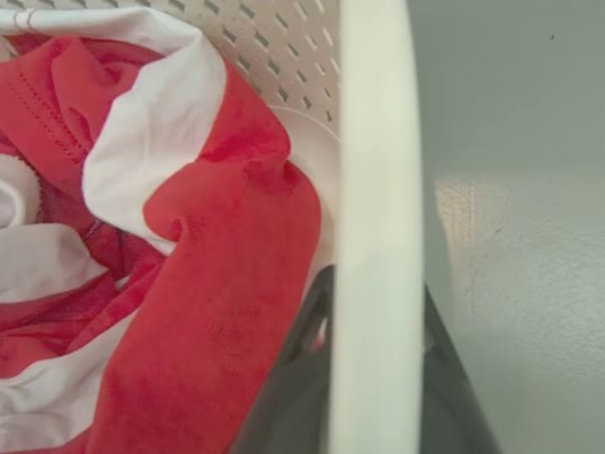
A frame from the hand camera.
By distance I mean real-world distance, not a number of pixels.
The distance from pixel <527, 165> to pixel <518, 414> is 8.8 cm.
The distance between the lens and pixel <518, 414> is 17.8 cm.
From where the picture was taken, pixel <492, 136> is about 19.7 cm away.
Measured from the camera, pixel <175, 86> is 18.5 cm away.
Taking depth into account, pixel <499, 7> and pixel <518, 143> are 5.3 cm apart.
